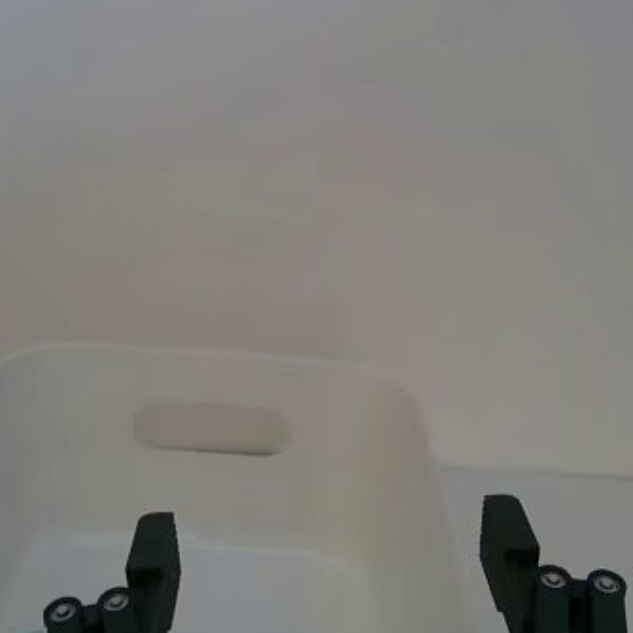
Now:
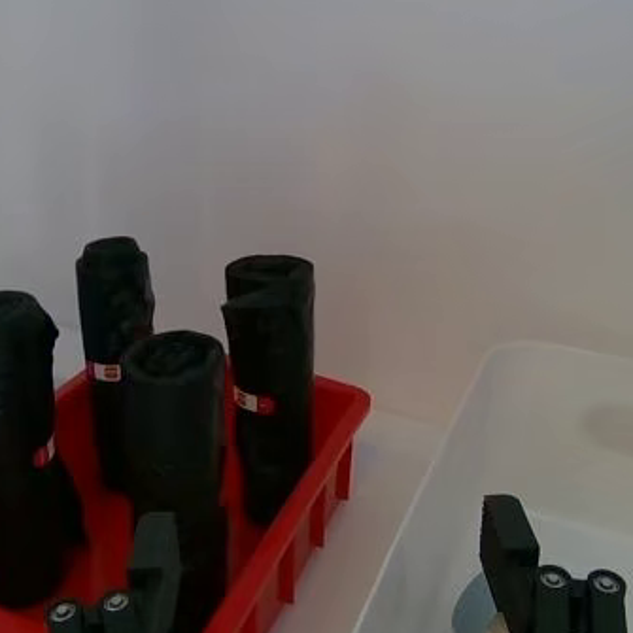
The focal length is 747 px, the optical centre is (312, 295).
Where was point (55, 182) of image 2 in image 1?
out of view
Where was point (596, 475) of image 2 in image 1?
[153, 480]
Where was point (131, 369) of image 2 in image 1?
out of view
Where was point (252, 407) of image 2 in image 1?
out of view
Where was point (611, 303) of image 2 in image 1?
[160, 275]
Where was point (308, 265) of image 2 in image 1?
out of view
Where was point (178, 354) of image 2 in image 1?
out of view
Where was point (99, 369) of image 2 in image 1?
out of view
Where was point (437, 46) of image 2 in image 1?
out of view
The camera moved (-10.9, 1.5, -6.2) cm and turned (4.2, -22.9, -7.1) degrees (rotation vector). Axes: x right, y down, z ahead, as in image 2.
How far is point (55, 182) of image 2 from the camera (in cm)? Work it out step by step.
Same point in image 1: out of view, so can't triangulate
Estimated depth ≈ 62.2 cm
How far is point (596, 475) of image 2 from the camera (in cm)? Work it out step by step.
Same point in image 1: (153, 480)
Lens distortion: small
Without the rotation = (153, 480) rotated by (-4.2, 22.9, 7.1) degrees = (429, 535)
Disparity in x = 429 - 596 = -167 px
Pixels from centre = 429 - 312 = 117 px
Depth = (focal length × move right - pixels from centre × move ahead) / disparity = (747 × (-10.9) - 117 × (-6.2)) / (-167) = (-8142.3 - (-725.4)) / (-167) = -7416.9 / (-167) = 44.4 cm
